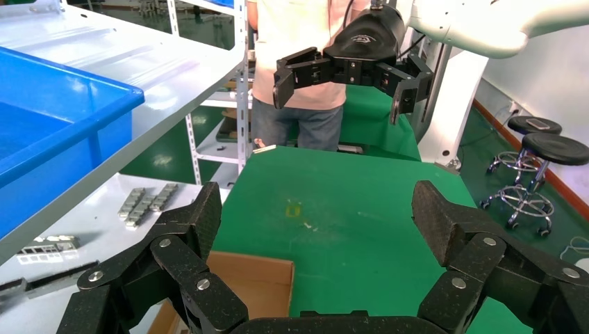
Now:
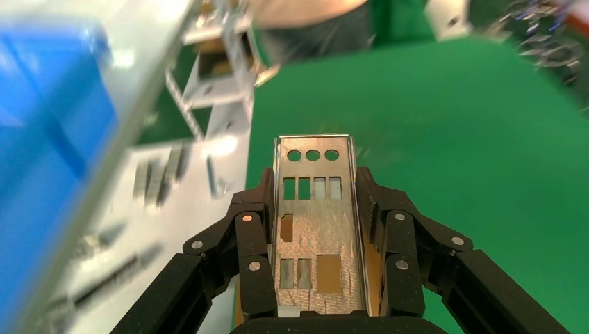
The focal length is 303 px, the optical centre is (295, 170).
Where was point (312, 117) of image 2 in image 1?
[285, 191]
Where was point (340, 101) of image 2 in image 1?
[311, 185]
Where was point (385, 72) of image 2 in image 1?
[356, 172]
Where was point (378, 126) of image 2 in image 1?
[333, 211]
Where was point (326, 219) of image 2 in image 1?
hidden
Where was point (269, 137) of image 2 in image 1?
[246, 197]
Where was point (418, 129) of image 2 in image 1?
[363, 221]
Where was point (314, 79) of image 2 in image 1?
[298, 164]
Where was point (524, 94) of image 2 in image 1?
hidden
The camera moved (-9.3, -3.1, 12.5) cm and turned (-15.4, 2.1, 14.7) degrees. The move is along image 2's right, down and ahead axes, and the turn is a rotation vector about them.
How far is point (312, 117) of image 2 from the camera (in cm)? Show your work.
Same point in image 1: (285, 191)
Lens distortion: small
Without the rotation = (285, 191) rotated by (15.4, -2.1, -14.7) degrees = (269, 113)
Shift in x = 269 - 312 = -43 px
Pixels from centre = 269 - 295 = -26 px
Depth = (focal length · move right - pixels from centre · move ahead) / shift = (303 · (-9.3) - (-26) · 12.5) / (-43) = (-2817.9 - (-325)) / (-43) = -2492.9 / (-43) = 58.0 cm
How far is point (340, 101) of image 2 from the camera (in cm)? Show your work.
Same point in image 1: (311, 185)
Lens distortion: small
Without the rotation = (311, 185) rotated by (15.4, -2.1, -14.7) degrees = (293, 100)
Shift in x = 293 - 340 = -47 px
Pixels from centre = 293 - 295 = -2 px
Depth = (focal length · move right - pixels from centre · move ahead) / shift = (303 · (-9.3) - (-2) · 12.5) / (-47) = (-2817.9 - (-25)) / (-47) = -2792.9 / (-47) = 59.4 cm
